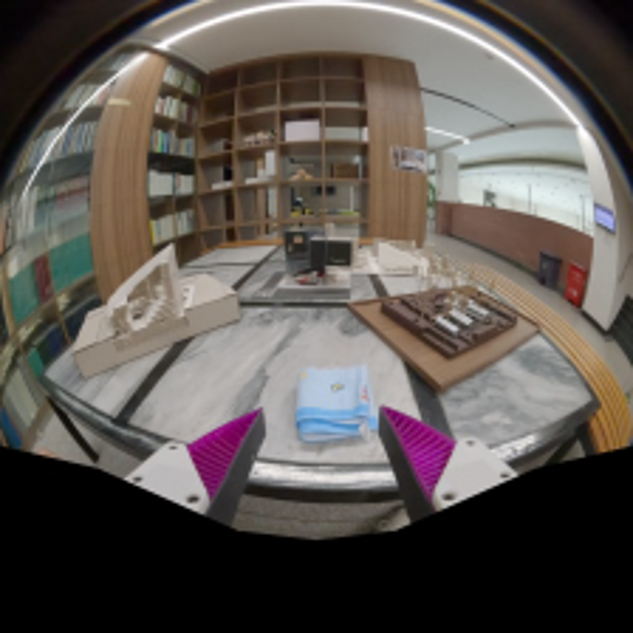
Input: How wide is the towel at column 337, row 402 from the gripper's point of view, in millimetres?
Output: 123
